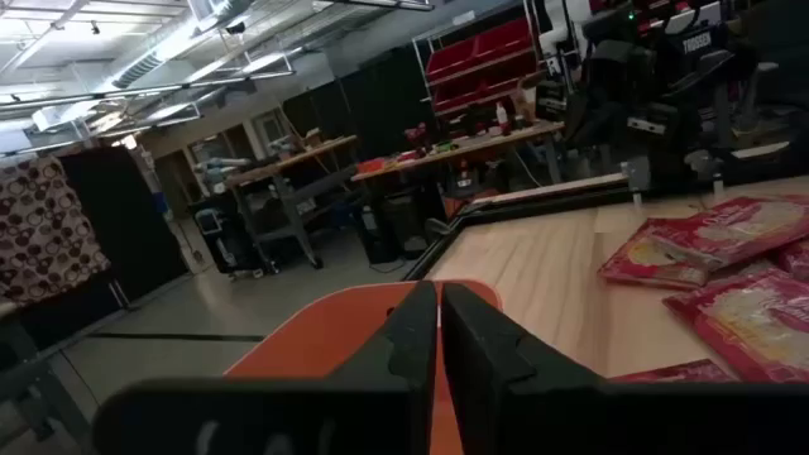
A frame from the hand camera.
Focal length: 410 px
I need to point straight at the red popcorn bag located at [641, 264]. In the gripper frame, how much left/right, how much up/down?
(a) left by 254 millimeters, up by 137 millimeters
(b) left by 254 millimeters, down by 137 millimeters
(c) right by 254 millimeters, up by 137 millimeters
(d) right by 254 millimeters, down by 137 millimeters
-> d
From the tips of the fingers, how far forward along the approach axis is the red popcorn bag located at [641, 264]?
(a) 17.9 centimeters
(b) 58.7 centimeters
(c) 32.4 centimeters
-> c
